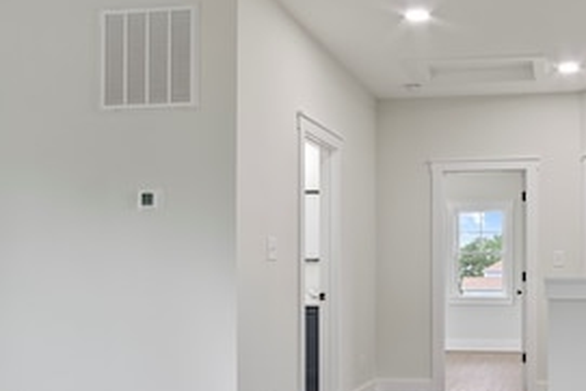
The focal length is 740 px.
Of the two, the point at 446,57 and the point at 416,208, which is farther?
the point at 416,208

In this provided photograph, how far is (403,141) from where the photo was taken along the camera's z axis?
21.8 ft

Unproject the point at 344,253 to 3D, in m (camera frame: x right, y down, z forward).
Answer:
(0.41, 0.45, 5.69)

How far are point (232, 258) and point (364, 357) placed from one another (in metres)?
2.64

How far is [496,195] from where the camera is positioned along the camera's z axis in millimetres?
9466

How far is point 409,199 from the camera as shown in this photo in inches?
258

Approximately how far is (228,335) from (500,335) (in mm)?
6328

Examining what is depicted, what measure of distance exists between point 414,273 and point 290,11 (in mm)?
2735

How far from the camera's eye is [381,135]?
22.1 ft

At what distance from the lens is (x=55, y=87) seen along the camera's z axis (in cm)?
436

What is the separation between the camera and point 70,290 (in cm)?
425

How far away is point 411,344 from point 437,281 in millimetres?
604

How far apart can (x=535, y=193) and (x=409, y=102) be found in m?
1.39

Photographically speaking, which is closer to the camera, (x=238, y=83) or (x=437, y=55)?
(x=238, y=83)

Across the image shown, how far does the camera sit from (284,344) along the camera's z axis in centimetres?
449

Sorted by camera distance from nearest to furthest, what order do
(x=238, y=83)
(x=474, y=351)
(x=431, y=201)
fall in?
(x=238, y=83)
(x=431, y=201)
(x=474, y=351)

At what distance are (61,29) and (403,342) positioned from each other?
372cm

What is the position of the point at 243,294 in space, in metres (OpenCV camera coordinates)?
(-0.24, 0.52, 3.98)

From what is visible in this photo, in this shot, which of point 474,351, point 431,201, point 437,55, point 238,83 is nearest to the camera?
point 238,83

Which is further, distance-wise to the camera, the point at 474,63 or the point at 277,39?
the point at 474,63

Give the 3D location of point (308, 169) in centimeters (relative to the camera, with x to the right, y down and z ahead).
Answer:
(15, -21, 625)

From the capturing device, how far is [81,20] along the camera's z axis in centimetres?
433

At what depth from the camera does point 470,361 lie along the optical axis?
27.5 ft
